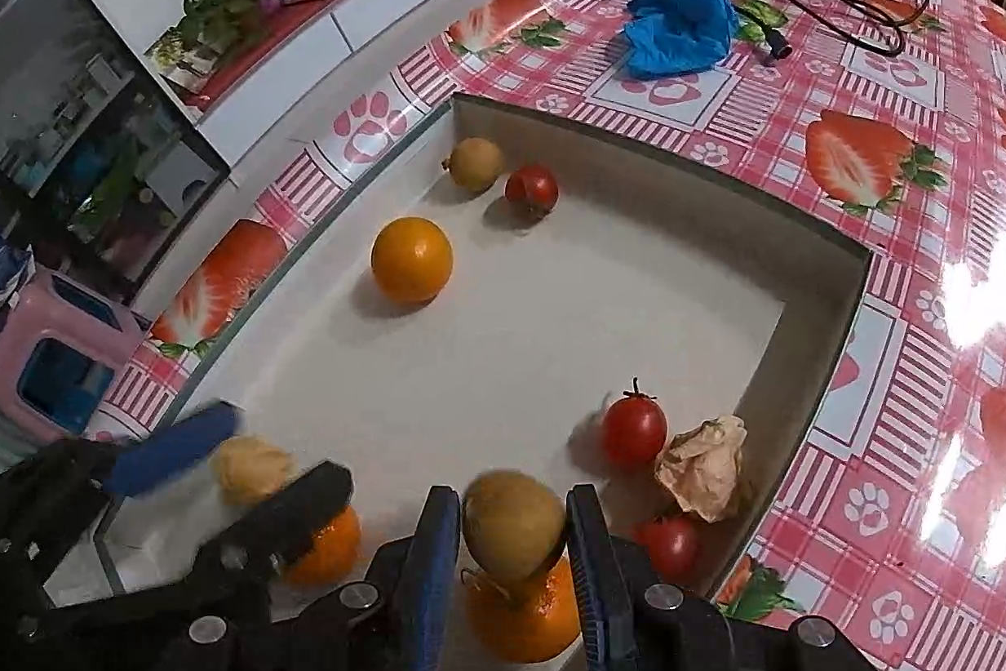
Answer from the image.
1. Jaw opening for the orange at pixel <409, 253>? A rough figure will do.
Roughly 3cm.
2. In the actual world, the kiwi at pixel <473, 165> is how far from the orange at pixel <409, 253>? A rough figure will do.
Roughly 6cm.
3. Ranking the orange at pixel <409, 253> and the kiwi at pixel <473, 165> by distance from the camera, which comes out farther?
The kiwi.
